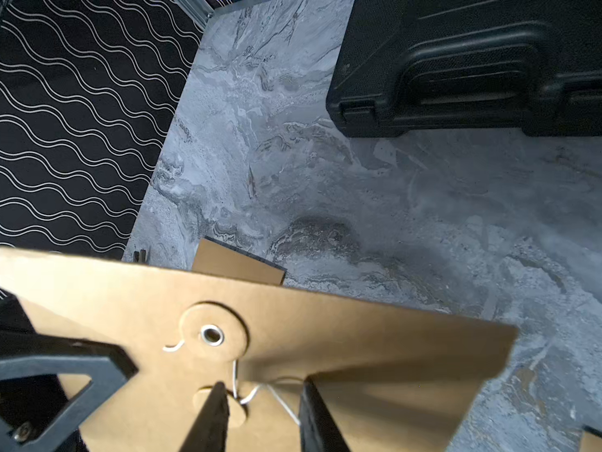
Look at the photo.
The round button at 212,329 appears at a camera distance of 3.5 in.
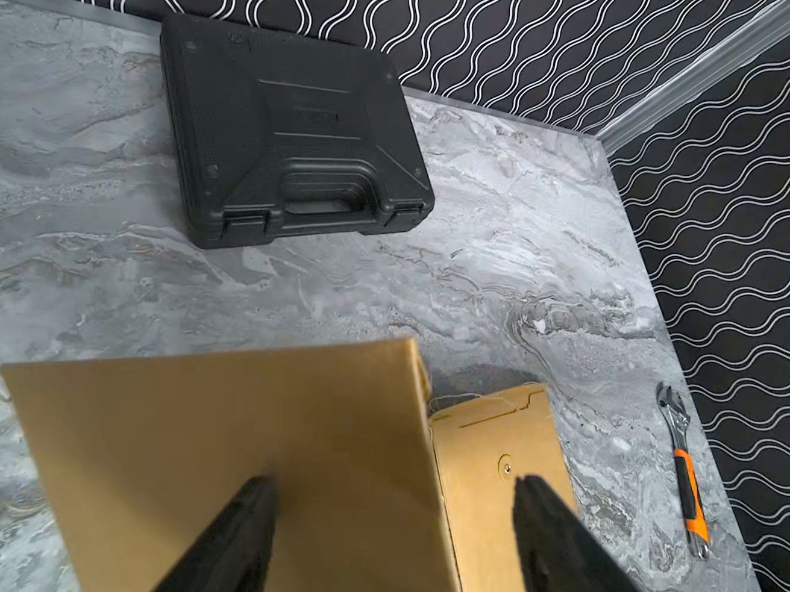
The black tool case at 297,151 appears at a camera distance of 13.8 in.
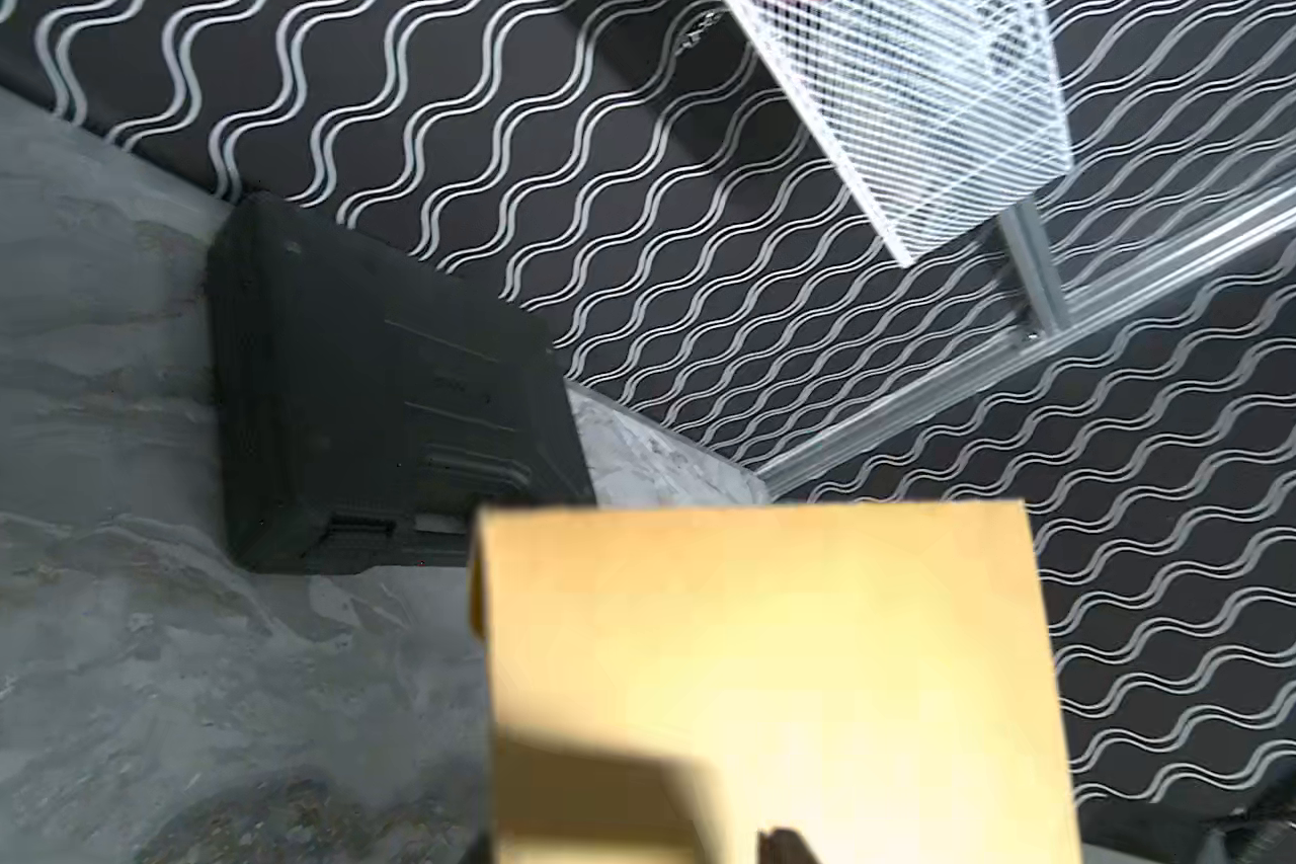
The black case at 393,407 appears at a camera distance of 14.3 in.
